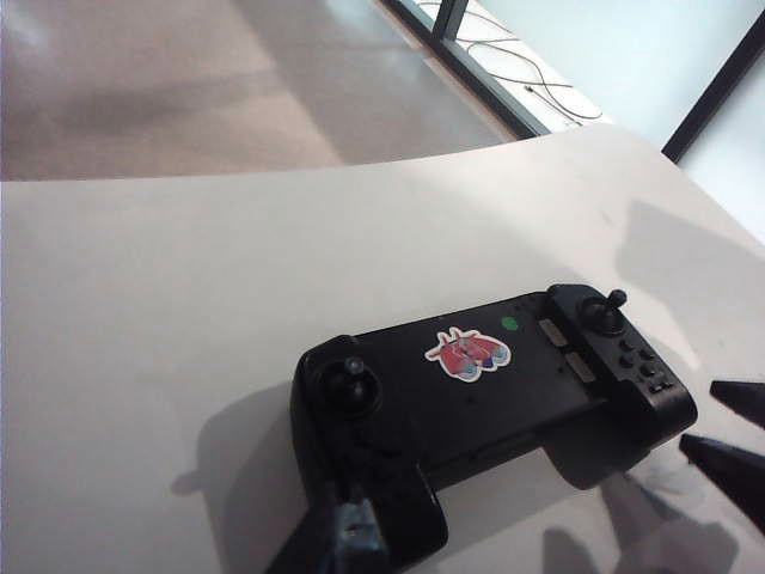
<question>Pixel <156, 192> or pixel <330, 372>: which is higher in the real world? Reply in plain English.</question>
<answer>It's pixel <330, 372>.</answer>
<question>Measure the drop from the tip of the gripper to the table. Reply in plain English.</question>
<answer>The tips are 16.6 cm up.</answer>
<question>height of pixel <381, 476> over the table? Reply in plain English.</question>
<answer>It's 4.2 cm up.</answer>
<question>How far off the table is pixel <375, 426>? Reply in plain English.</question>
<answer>Its height is 4.0 cm.</answer>
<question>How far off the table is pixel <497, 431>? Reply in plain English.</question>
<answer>Its height is 2.9 cm.</answer>
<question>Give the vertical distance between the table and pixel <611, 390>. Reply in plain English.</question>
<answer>It's 3.0 cm up.</answer>
